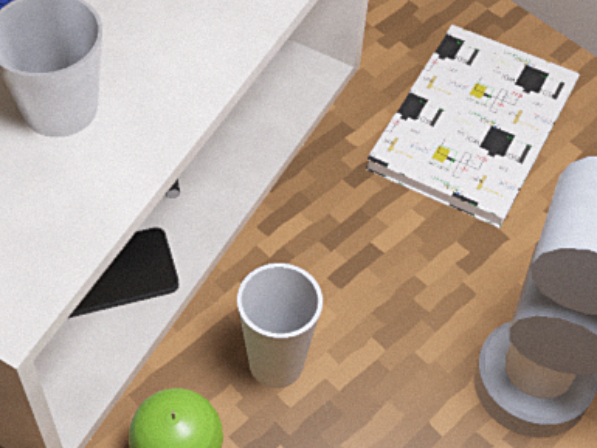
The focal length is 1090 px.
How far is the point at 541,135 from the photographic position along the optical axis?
108.2 centimetres

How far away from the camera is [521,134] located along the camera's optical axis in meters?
1.082

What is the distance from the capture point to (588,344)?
794 mm

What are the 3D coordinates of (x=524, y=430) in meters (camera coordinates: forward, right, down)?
(0.912, 0.184, 0.168)

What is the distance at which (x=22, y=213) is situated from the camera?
2.556 feet

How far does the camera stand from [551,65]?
1.134m

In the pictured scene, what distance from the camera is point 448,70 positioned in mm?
1125

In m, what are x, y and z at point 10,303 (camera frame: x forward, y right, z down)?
(0.737, -0.197, 0.054)

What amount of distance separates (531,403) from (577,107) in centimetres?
35.8

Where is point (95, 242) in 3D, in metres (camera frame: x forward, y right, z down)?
(0.768, -0.144, 0.013)

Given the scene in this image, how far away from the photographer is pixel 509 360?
904mm

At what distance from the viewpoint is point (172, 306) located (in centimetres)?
96.0

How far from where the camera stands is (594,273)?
2.381 feet
